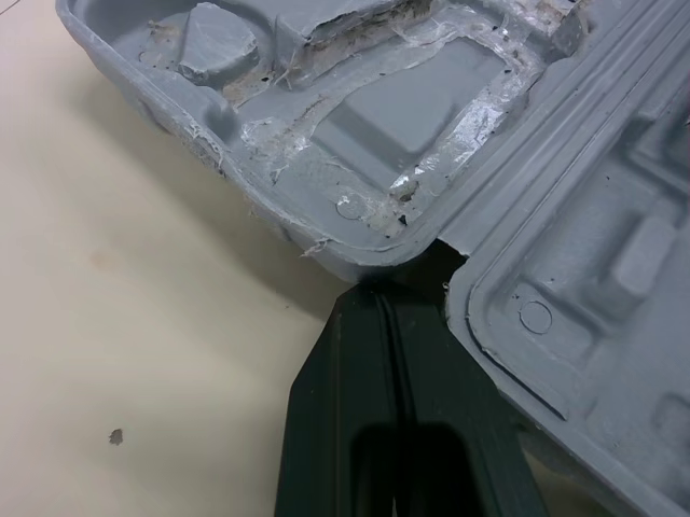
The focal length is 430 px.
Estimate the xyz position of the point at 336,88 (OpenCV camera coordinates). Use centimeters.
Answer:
(-0.1, -4.8, 11.4)

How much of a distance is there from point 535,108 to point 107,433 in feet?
0.406

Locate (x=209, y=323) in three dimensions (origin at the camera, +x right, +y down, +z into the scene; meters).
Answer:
(-0.031, 0.014, 0.100)

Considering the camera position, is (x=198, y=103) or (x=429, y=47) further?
(x=429, y=47)

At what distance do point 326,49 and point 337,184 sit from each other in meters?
0.041

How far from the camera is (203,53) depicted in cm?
10.9

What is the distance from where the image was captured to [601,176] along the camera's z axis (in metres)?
0.115

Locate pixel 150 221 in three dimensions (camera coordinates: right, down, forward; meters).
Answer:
(-0.049, -0.011, 0.111)

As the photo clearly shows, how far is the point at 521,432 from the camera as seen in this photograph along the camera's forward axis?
0.253 ft

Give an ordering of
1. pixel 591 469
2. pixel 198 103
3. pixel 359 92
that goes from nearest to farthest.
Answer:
pixel 591 469
pixel 198 103
pixel 359 92

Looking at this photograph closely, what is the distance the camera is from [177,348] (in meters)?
0.097

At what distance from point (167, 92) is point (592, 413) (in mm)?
112

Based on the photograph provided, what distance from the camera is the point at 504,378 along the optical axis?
7.5cm

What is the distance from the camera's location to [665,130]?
4.65 inches

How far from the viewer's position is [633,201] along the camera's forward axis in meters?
0.113

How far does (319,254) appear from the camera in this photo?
3.29 inches

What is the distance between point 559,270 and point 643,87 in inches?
2.38

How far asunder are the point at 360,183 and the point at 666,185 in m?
0.088

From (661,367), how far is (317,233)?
0.082 metres

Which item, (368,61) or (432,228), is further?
(368,61)

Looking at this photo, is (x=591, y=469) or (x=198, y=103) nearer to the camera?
(x=591, y=469)

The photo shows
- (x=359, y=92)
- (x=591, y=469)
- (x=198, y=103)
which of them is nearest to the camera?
(x=591, y=469)

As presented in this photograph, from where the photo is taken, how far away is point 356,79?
11.6cm
